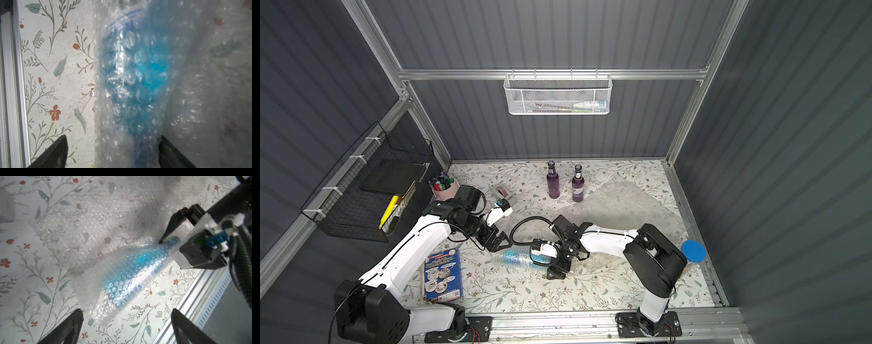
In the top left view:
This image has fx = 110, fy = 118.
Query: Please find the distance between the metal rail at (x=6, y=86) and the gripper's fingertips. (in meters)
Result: 0.190 meters in a straight line.
